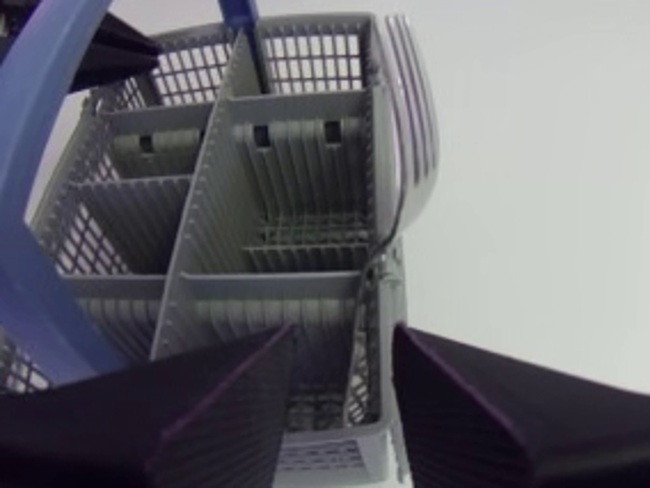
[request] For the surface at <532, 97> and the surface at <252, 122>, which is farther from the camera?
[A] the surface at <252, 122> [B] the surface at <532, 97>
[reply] B
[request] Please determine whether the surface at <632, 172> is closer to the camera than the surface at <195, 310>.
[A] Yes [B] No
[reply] B
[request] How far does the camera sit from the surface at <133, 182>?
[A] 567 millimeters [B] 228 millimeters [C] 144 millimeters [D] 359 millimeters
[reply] B
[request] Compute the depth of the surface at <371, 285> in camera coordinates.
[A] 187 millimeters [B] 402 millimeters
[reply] A
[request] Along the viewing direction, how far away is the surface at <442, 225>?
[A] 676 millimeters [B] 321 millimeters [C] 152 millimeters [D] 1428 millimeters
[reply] B
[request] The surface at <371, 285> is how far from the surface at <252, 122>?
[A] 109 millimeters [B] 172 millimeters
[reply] A
